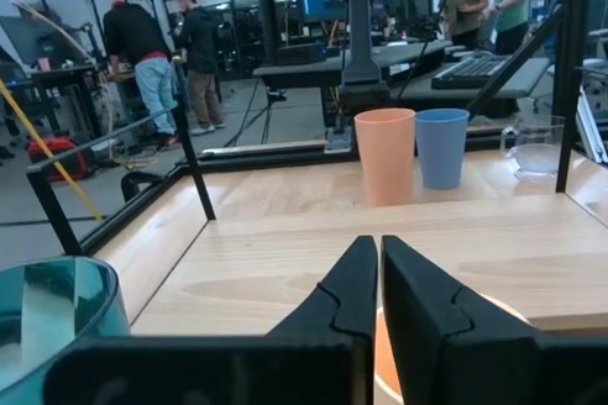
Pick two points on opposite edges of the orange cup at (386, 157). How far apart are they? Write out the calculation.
Real span ≈ 6.6 cm
Edge pixels: (361, 157), (413, 157)
Span in the image = 413 - 361 = 52 px
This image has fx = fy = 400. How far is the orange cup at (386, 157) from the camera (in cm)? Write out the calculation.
Depth = focal length × real span / span in the image = 400 × 6.6 / 52 = 50.8 cm
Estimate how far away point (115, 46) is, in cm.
393.7
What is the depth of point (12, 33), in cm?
368.7
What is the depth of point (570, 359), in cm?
3.5
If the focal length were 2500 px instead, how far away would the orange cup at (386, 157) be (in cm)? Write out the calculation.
Depth = focal length × real span / span in the image = 2500 × 6.6 / 52 = 317.3 cm
